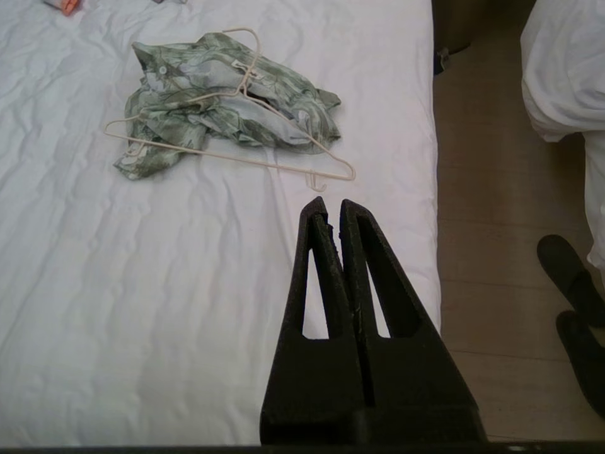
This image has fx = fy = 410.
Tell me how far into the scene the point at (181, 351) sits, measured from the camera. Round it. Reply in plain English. Its depth is about 52 centimeters.
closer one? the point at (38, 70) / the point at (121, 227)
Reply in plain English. Closer: the point at (121, 227)
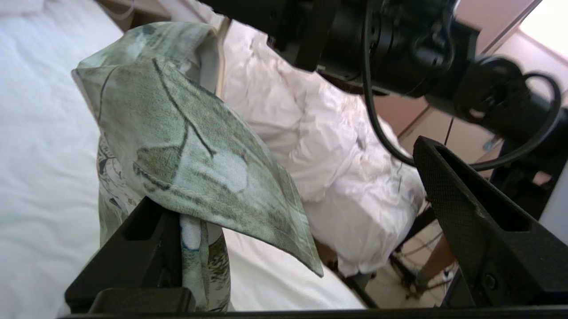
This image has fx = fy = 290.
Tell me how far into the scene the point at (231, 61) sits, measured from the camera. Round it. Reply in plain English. Its depth is about 123 centimeters.
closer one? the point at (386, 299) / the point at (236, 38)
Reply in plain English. Closer: the point at (236, 38)
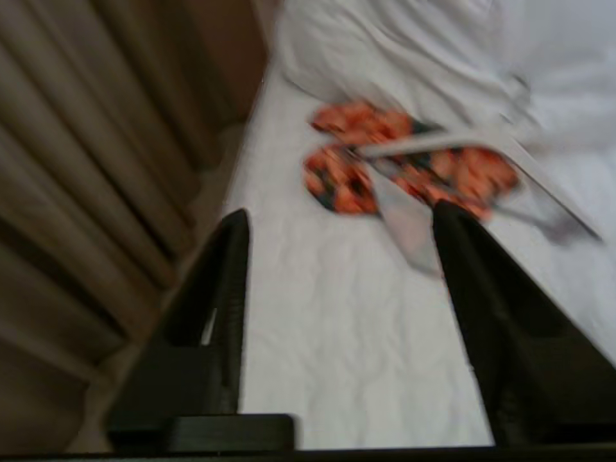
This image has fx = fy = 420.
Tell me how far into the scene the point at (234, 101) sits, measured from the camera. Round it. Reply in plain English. Its depth is about 198 centimeters.
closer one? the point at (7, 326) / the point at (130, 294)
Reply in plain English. Closer: the point at (7, 326)
